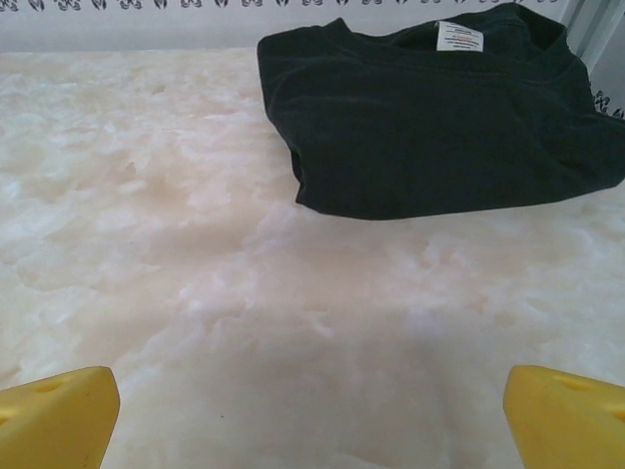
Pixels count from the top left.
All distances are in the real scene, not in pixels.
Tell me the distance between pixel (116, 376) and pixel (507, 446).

6.7 in

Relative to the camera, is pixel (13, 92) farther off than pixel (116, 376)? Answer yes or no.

Yes

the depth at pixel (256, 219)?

9.5 in

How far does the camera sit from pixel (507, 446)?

6.2 in

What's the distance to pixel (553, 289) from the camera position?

8.2 in

